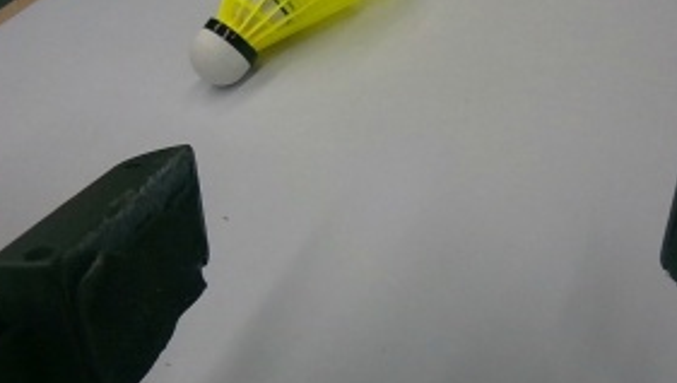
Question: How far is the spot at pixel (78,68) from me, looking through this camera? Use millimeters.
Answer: About 309mm from the camera.

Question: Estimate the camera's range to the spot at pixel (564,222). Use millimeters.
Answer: It's 150mm away.

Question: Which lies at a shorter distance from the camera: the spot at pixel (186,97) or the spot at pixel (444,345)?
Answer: It's the spot at pixel (444,345).

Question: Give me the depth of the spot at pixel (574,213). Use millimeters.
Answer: Around 151mm.

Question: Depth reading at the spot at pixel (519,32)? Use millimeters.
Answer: Estimated at 218mm.

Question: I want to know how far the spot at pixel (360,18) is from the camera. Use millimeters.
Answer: Looks like 262mm.

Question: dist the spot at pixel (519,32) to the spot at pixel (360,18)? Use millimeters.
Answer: roughly 82mm

